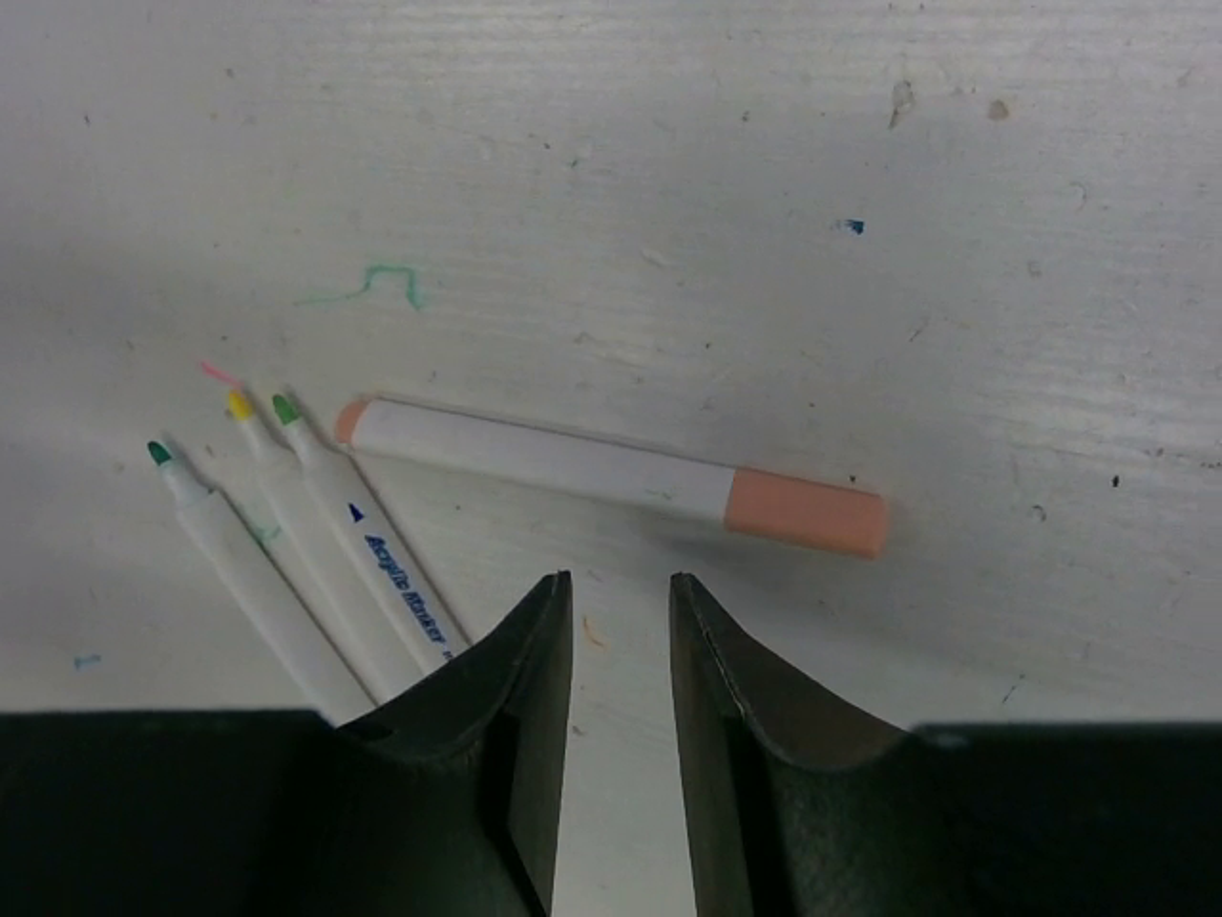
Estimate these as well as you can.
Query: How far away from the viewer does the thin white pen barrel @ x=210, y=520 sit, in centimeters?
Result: 20.2
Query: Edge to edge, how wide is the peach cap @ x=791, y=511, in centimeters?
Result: 1.3
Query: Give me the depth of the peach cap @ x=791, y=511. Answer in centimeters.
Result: 15.4
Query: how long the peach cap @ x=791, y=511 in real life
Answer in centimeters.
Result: 3.2
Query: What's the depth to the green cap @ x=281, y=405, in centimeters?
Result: 18.2
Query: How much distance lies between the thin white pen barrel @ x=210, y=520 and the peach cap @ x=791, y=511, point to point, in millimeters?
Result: 154
